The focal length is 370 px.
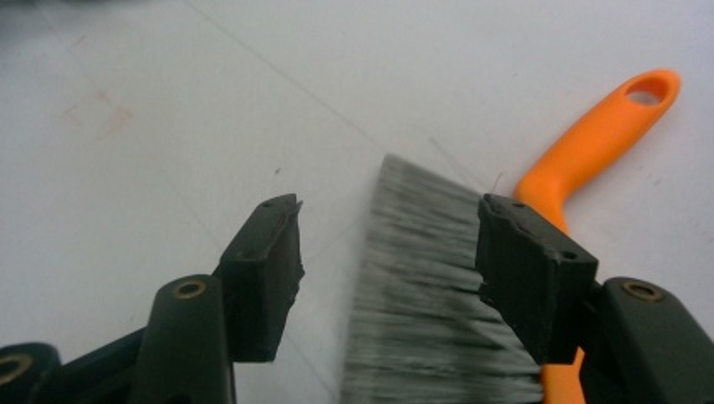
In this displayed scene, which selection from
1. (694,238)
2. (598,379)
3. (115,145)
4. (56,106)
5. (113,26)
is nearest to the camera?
(598,379)

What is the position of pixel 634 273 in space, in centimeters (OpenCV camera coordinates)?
(11.0, 2.9, 14.4)

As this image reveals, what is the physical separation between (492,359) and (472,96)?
136mm

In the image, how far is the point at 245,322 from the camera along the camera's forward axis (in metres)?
0.072

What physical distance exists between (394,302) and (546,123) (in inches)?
4.81

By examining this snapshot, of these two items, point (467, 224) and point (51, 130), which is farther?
point (51, 130)

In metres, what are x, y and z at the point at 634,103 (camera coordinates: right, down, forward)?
(0.129, -0.046, 0.168)

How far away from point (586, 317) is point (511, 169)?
118 mm

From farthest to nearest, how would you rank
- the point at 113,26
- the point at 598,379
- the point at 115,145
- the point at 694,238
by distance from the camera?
the point at 113,26, the point at 115,145, the point at 694,238, the point at 598,379

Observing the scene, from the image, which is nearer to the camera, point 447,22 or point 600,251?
point 600,251

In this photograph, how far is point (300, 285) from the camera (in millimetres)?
154

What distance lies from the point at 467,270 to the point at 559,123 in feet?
0.318

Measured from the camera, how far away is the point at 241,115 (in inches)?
8.37

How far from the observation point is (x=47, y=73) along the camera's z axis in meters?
0.254

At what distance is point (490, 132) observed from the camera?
18.8 centimetres

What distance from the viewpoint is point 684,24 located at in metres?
0.218

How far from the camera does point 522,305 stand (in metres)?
0.079

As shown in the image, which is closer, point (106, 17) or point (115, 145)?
point (115, 145)

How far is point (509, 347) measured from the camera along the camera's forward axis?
132 mm

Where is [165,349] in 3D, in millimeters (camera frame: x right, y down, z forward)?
(-28, 21, 53)

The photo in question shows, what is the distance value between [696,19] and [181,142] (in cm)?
31.2

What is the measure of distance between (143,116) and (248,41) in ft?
0.282

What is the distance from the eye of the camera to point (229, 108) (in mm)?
216
